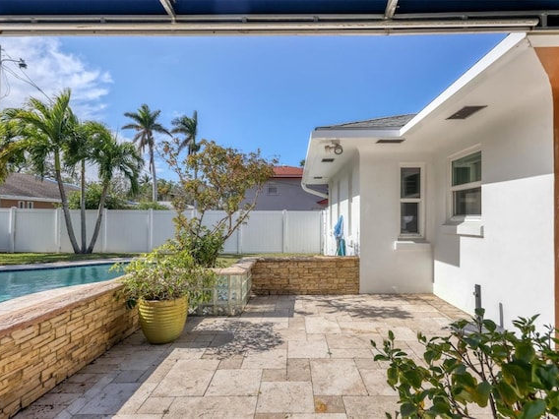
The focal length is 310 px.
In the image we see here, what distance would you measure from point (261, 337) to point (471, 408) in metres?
2.59

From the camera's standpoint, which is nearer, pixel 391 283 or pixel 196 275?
pixel 196 275

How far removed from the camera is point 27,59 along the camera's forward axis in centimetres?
1657

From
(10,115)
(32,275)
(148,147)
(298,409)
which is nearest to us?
(298,409)

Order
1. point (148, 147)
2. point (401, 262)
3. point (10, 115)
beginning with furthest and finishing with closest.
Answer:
point (148, 147)
point (10, 115)
point (401, 262)

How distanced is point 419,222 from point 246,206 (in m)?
3.92

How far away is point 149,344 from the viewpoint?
4.22m

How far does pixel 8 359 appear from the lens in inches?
104

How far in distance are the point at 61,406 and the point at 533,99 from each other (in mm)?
5836

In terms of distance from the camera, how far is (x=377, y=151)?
660 cm

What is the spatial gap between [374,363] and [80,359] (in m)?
3.28

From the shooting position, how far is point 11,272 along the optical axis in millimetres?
10001

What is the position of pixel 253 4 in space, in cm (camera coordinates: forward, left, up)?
(210, 17, 137)

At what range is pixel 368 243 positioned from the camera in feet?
21.8

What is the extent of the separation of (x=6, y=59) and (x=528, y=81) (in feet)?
69.1

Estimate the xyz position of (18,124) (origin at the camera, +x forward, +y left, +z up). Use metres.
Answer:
(12.26, 9.94, 3.24)

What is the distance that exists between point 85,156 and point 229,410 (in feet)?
43.1

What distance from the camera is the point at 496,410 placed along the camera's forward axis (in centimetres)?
102

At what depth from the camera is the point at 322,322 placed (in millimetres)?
4999

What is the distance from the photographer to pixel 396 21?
2.09m

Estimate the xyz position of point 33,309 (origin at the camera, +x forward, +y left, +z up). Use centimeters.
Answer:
(309, 236, -96)

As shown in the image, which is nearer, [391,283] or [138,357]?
[138,357]

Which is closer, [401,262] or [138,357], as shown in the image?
[138,357]
